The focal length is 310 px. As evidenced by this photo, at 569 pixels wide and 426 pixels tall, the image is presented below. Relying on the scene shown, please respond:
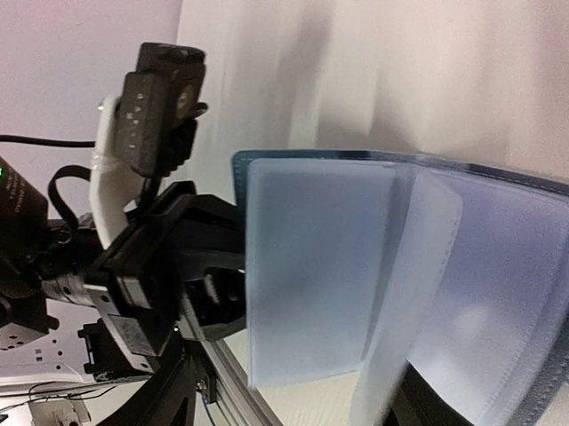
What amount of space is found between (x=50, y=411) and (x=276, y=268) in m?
0.81

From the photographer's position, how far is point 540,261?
67mm

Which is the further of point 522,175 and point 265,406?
point 265,406

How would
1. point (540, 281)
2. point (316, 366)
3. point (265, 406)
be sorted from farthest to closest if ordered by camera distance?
point (265, 406) → point (316, 366) → point (540, 281)

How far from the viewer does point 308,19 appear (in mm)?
154

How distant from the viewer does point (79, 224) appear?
155 millimetres

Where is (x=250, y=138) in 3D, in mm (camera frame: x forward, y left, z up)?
(224, 21, 57)

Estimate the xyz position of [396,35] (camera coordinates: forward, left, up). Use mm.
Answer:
(109, -51, 77)

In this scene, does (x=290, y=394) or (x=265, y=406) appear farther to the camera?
(x=265, y=406)

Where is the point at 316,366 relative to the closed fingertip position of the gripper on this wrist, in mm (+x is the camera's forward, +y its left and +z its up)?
(33, -18, -17)

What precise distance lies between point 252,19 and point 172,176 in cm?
28.6

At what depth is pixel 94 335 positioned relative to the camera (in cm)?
31.9

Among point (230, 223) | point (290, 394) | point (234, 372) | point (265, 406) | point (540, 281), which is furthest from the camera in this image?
point (234, 372)

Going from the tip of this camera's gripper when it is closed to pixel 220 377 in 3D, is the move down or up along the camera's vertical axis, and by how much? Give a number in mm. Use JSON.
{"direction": "down", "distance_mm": 146}

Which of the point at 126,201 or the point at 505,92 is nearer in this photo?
the point at 505,92

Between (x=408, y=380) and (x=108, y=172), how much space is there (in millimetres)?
133

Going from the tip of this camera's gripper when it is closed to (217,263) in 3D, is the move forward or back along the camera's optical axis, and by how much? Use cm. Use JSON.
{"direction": "forward", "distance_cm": 3.5}

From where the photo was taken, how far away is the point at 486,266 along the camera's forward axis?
8.3 cm

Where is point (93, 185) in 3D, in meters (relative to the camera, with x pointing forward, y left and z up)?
(0.118, 0.081, 0.012)

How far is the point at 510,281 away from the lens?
75mm

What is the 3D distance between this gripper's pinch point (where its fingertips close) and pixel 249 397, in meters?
0.23

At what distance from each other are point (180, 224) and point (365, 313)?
92 millimetres

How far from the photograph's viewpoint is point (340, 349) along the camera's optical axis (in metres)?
0.13

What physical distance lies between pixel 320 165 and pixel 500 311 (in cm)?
8.0

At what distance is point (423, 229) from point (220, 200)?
0.331 feet

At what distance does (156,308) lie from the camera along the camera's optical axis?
0.12 meters

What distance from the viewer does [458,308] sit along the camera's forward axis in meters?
0.09
